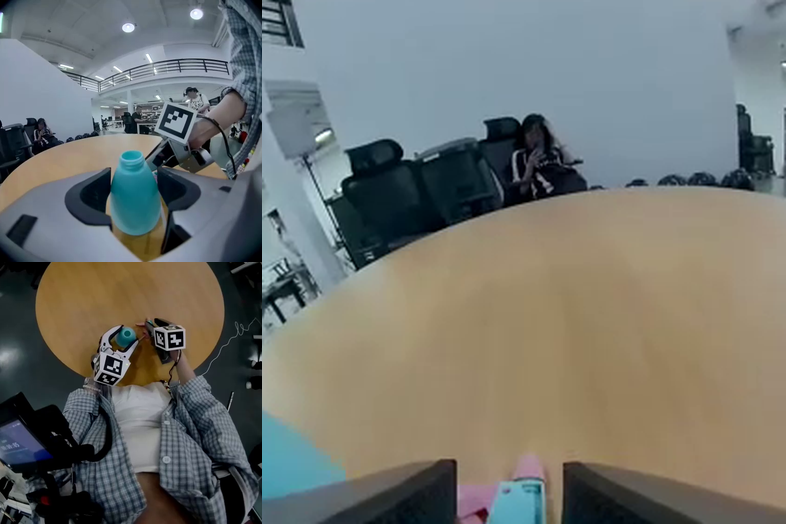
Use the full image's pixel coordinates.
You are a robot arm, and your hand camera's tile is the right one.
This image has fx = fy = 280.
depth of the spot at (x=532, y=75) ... 229.2 centimeters
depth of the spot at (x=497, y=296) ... 30.4 centimeters
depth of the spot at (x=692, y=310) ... 21.1 centimeters
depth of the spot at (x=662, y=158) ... 257.6 centimeters
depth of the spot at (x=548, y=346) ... 20.8 centimeters
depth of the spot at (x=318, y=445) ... 14.7 centimeters
